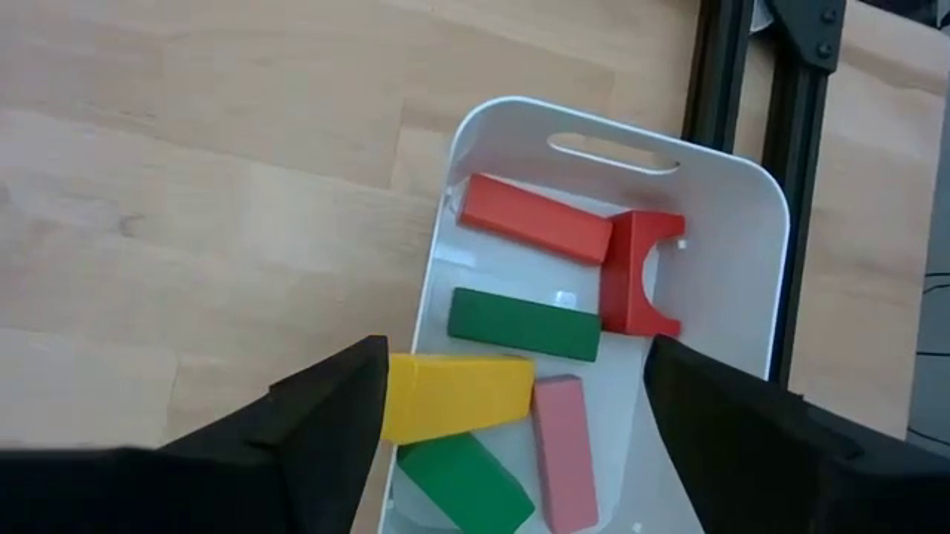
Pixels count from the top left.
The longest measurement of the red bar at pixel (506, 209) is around 76 mm.
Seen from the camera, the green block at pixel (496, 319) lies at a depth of 233 mm.
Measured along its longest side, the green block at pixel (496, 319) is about 76 mm.
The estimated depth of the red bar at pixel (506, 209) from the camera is 236 mm.
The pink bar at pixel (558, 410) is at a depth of 235 mm.
